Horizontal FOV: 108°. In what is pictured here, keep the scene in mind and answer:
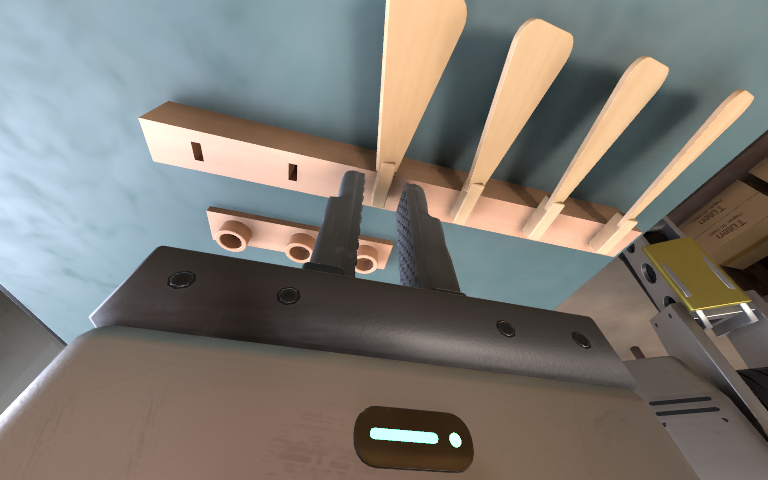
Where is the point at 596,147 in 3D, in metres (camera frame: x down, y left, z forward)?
(-0.046, -0.107, 0.140)

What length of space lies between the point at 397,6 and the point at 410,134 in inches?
2.02

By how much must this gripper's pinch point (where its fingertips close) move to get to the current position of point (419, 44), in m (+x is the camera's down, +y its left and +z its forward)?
(-0.055, -0.016, -0.037)

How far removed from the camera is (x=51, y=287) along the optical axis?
278 mm

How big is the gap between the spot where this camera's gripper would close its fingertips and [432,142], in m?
0.051

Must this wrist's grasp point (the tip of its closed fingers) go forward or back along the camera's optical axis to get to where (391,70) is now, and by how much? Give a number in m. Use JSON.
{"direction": "back", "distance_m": 0.036}

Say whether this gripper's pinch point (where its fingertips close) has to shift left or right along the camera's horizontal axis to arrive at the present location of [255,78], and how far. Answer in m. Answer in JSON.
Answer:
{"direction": "left", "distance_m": 0.067}

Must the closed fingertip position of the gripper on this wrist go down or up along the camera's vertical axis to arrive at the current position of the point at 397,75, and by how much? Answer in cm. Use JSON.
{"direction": "up", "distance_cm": 4.4}

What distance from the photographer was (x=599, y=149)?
0.471 feet

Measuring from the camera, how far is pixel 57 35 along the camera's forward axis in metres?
0.137

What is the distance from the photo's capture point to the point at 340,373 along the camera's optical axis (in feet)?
0.158

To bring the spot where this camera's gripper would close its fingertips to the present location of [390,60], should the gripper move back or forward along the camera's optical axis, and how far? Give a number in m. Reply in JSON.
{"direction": "back", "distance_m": 0.038}

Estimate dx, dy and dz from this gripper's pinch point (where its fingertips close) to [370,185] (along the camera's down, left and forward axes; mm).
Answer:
(-7, 6, 12)

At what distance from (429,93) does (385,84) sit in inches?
0.98

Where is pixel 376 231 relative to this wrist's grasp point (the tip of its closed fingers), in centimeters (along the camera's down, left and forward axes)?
(1.8, 0.4, 7.1)

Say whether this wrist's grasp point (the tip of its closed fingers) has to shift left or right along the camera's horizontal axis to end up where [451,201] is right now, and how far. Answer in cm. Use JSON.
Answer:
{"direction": "right", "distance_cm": 4.2}

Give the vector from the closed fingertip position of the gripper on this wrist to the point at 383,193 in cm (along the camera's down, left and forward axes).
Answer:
(-0.1, -0.1, 0.3)

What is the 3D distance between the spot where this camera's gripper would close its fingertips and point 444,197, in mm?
41

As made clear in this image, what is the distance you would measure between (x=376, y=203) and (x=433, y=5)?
0.089m

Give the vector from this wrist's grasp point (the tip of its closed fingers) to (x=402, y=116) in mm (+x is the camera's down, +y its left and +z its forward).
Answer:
(-33, -10, -19)
